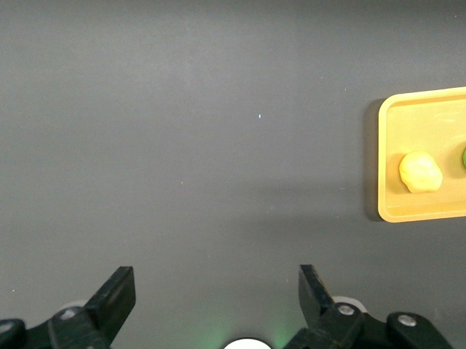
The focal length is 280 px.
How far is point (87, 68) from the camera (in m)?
0.57
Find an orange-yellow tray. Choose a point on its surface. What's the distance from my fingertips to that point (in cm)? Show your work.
Where the fingertips would meet: pixel (217, 284), depth ≈ 16.4 cm
Orange-yellow tray: pixel (423, 121), depth ≈ 57.1 cm
Ahead = object depth − fingertip depth = 57.1 − 16.4 = 40.7 cm
Right of the fingertips ≈ 39.4 cm
Down from the fingertips ≈ -17.6 cm
Distance = √(ahead² + right² + down²) = √(40.7² + 39.4² + (-17.6)²) = 59.3 cm
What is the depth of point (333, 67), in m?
0.56
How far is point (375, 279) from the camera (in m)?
0.66
